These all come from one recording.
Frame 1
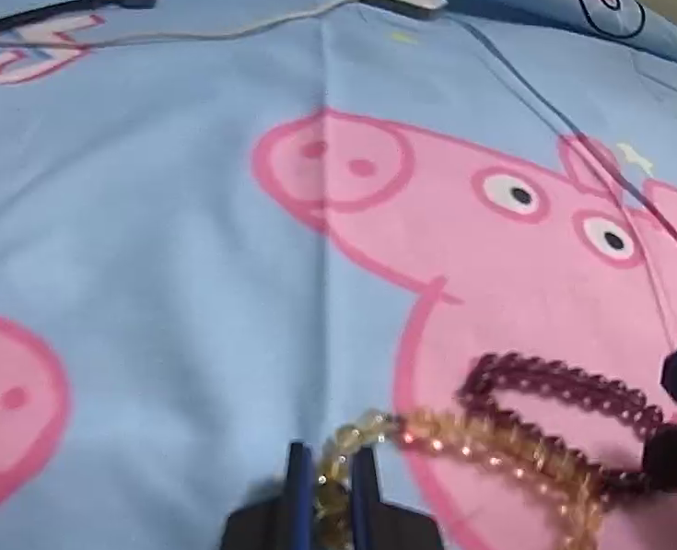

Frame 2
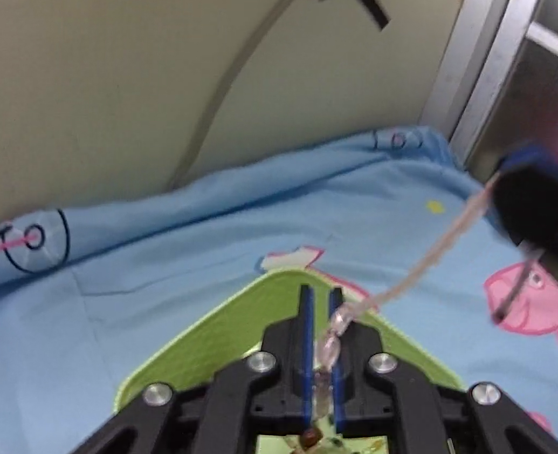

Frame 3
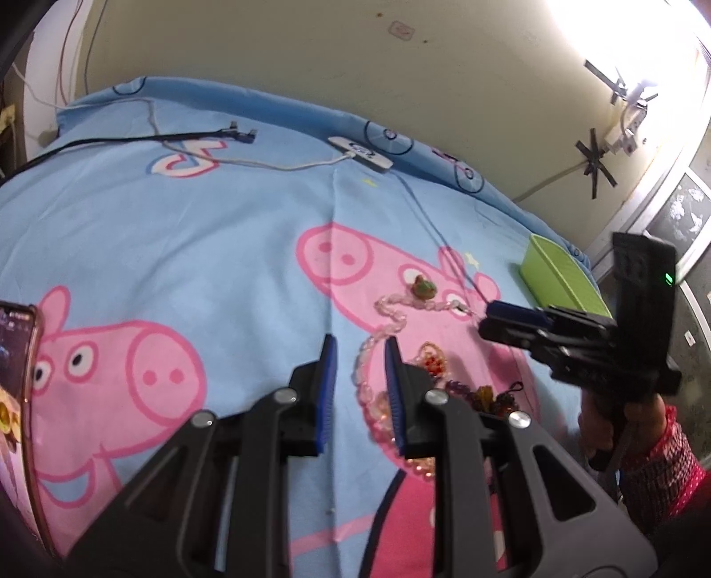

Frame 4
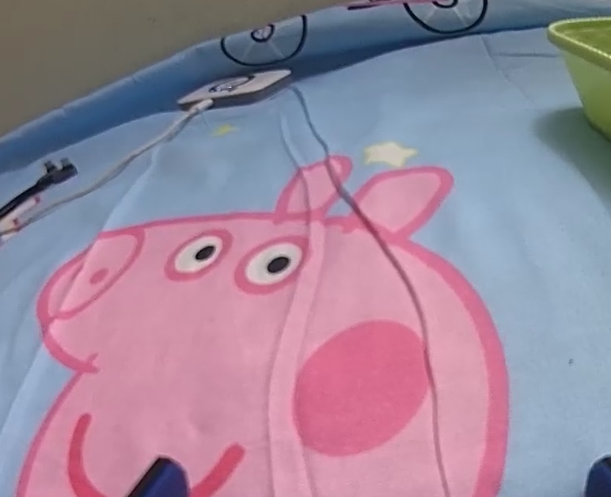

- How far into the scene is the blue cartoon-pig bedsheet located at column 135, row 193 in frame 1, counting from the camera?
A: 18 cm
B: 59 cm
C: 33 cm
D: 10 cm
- A
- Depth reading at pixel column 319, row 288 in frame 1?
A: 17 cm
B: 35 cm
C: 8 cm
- A
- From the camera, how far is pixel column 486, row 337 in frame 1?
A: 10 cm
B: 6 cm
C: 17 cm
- C
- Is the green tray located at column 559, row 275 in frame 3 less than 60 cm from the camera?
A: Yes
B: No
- A
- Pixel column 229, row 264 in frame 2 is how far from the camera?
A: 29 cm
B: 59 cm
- A
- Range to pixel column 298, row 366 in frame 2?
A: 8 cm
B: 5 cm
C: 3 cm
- A
